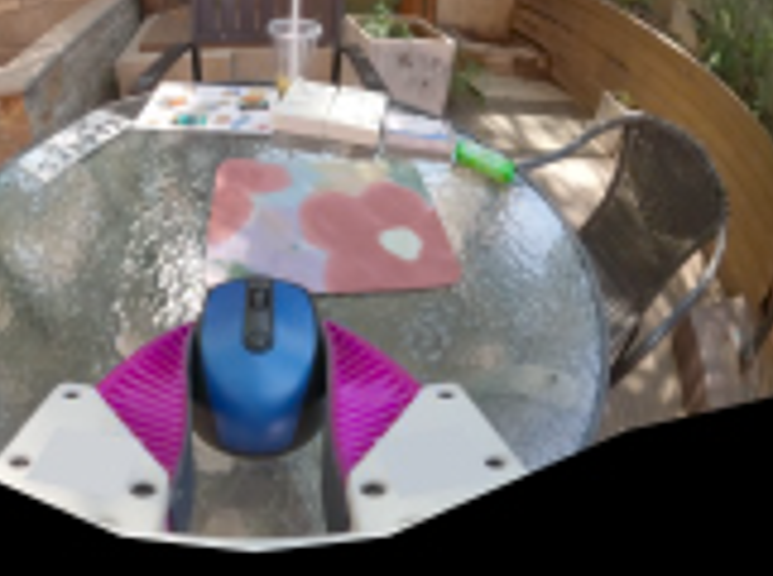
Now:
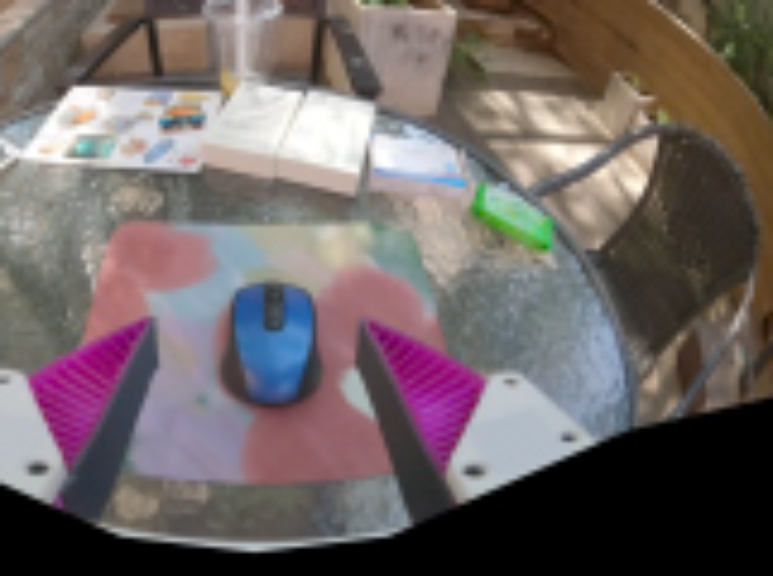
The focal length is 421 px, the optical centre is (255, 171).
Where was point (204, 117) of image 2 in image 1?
[267, 103]
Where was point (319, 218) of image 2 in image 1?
[354, 158]
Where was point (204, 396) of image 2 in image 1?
[295, 244]
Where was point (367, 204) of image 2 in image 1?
[384, 152]
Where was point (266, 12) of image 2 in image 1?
[310, 32]
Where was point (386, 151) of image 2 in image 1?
[395, 121]
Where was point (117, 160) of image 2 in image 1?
[212, 126]
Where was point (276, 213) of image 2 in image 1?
[326, 155]
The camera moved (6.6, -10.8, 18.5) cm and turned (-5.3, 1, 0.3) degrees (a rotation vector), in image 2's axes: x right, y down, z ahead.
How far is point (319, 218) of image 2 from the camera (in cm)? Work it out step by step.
Match in image 1: (354, 158)
Lens distortion: small
Corrected for the turn = (354, 158) rotated by (5.3, -1, -0.3) degrees = (347, 118)
Shift in y = 118 - 218 = -100 px
Pixels from centre = 118 - 171 = -53 px
Depth = (focal length * move down - pixels from centre * move ahead) / shift = (421 * (-10.8) - (-53) * 18.5) / (-100) = (-4546.8 - (-980.5)) / (-100) = -3566.3 / (-100) = 35.7 cm
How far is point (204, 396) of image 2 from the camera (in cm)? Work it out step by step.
Match in image 1: (295, 244)
Lens distortion: too large to triangulate
Depth by eye: about 24.0 cm
